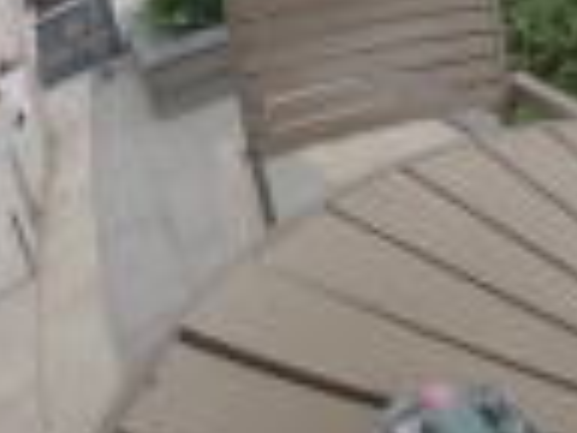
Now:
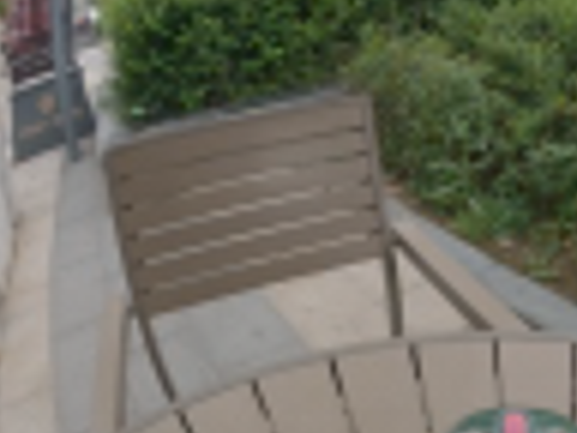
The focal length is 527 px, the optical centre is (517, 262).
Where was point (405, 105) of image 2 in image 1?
hidden
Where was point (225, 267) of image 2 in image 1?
[346, 108]
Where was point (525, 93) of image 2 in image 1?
out of view
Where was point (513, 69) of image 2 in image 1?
out of view
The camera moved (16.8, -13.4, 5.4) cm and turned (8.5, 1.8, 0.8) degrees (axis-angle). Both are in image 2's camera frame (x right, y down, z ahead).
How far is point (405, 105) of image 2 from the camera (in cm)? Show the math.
Match in image 1: hidden, so can't triangulate
Depth ≈ 234.0 cm
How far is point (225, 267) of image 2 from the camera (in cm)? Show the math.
Match in image 1: (346, 108)
Lens distortion: too large to triangulate
Depth ≈ 76.0 cm
